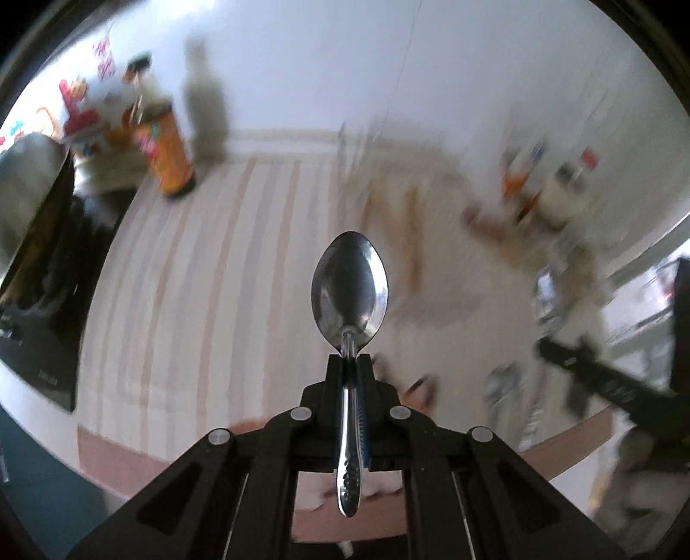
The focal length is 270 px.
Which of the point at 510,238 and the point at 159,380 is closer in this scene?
the point at 159,380

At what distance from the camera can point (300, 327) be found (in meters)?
0.301

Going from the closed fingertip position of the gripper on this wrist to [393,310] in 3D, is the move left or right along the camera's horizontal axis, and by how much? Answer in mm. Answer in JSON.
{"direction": "right", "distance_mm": 59}

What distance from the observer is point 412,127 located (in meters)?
0.361

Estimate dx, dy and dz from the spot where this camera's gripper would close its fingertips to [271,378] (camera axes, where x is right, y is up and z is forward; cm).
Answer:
(-8.1, -5.8, 14.1)

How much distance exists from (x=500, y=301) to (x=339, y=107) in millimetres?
386

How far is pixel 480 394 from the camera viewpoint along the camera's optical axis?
294mm

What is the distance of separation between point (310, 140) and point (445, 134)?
22.6 centimetres

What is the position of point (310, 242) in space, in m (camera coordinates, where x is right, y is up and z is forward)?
(-0.047, 0.067, 0.349)

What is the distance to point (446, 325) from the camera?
32.8 cm

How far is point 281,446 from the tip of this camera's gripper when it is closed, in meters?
0.073

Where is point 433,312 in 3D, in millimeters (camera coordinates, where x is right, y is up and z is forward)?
(114, -25, 332)

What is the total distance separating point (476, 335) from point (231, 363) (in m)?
0.311

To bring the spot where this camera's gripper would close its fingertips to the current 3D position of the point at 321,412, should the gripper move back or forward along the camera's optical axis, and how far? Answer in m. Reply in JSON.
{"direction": "back", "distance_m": 0.052}

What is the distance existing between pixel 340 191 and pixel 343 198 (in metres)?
0.015

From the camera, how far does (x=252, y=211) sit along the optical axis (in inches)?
14.08

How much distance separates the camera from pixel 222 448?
0.186 ft

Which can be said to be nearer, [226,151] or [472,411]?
[472,411]

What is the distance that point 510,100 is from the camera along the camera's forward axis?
0.896 ft

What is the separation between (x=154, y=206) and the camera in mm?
339

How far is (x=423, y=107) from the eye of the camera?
0.323 metres

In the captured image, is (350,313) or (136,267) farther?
(136,267)

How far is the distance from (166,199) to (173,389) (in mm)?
302

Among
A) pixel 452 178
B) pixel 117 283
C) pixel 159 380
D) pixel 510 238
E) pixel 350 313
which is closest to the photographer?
pixel 350 313

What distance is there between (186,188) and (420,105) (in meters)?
0.387

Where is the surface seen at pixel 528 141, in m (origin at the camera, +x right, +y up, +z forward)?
(0.274, 0.228, 0.280)

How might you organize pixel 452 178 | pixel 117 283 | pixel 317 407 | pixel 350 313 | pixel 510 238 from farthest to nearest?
pixel 452 178 > pixel 510 238 > pixel 117 283 > pixel 350 313 > pixel 317 407
